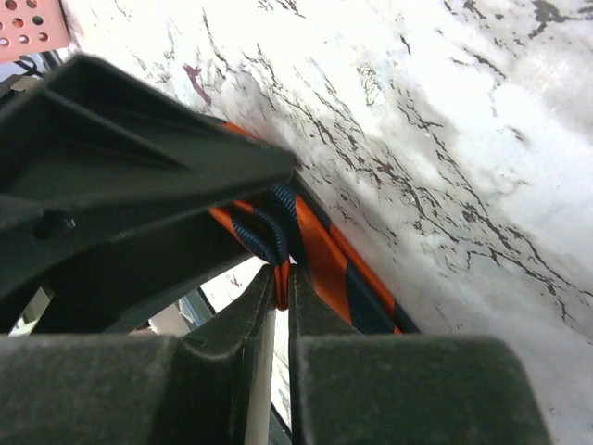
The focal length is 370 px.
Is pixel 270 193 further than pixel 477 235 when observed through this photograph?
Yes

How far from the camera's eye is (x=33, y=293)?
0.416 ft

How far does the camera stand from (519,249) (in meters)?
0.084

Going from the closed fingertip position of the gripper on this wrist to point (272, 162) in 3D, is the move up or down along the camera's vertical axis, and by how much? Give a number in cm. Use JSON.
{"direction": "up", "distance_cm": 4.1}

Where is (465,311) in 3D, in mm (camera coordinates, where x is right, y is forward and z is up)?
(48, 103, -25)

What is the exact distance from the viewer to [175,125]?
13.0cm

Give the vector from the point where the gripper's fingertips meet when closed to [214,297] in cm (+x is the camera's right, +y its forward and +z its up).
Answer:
(-6.7, 16.5, -4.3)

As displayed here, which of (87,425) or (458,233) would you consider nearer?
(87,425)

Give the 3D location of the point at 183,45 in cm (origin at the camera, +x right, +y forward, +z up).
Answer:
(-5.6, 17.4, 8.6)

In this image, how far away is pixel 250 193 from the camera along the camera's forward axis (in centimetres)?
12.6

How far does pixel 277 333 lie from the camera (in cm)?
22.7

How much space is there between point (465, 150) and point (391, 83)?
0.026 metres

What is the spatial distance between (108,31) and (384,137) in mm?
248

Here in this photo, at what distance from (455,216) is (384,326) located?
0.046 meters

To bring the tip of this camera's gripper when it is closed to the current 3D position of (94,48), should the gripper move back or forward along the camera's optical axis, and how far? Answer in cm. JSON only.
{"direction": "forward", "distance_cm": 15.3}

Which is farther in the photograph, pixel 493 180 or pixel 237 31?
pixel 237 31

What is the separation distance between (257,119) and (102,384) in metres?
0.131

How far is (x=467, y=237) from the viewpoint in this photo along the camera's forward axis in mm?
94

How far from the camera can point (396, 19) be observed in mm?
85

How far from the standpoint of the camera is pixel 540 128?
7.1 centimetres

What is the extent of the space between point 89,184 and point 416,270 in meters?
0.100

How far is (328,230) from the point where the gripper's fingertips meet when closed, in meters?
0.029

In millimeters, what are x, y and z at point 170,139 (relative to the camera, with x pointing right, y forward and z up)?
(-44, 124, 29)

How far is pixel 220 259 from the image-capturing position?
0.153 m

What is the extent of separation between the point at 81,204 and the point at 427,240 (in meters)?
0.093

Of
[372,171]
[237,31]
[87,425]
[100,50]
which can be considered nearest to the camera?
[87,425]

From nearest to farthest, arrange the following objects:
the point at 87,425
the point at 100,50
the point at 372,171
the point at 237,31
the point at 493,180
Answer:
the point at 87,425
the point at 493,180
the point at 372,171
the point at 237,31
the point at 100,50
